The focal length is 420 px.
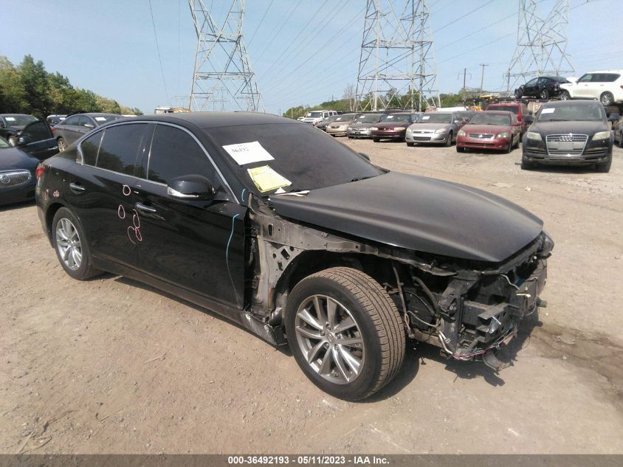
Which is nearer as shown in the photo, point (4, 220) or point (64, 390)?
point (64, 390)

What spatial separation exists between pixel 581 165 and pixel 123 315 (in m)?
10.6

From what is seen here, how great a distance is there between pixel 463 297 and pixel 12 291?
4.30 m

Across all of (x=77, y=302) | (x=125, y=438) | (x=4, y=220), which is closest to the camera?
(x=125, y=438)

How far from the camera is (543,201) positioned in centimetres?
771

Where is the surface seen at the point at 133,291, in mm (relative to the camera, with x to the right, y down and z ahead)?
(-1783, 583, 4216)

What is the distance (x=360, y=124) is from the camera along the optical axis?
73.7 feet

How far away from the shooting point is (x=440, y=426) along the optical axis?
95.9 inches

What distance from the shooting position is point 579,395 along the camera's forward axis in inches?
105

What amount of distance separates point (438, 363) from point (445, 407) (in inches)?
17.5

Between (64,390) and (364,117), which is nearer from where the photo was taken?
(64,390)

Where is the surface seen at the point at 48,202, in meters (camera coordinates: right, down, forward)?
(-2.81, -0.33, 4.50)

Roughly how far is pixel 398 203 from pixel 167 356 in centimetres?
204

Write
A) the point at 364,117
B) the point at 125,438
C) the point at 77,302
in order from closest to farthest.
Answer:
the point at 125,438, the point at 77,302, the point at 364,117

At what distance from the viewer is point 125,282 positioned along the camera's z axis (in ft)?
14.6

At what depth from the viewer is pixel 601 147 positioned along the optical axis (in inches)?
383

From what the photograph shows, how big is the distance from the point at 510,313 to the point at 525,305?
0.53ft

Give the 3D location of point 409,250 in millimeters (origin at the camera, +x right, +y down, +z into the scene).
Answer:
(545, 95, 2351)

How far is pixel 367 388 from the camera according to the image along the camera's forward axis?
2.49m

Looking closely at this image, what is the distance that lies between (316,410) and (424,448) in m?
0.67

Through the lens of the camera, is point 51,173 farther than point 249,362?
Yes

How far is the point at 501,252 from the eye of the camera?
2384 millimetres

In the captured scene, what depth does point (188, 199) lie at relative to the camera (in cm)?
292
